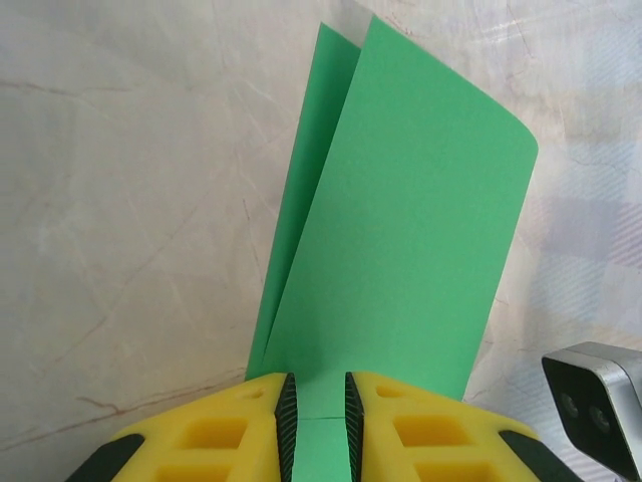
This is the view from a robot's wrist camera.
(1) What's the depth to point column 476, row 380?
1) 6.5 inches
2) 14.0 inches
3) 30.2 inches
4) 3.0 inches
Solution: 1
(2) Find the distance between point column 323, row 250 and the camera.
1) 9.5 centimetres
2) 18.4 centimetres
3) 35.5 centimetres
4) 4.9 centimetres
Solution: 1
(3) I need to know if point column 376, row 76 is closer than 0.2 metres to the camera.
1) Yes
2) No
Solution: 1
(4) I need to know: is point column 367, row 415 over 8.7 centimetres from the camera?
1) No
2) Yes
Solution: 1
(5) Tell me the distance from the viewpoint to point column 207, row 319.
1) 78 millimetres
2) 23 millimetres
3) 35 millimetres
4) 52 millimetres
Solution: 1
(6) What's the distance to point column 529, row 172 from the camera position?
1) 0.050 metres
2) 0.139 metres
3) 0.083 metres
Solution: 2
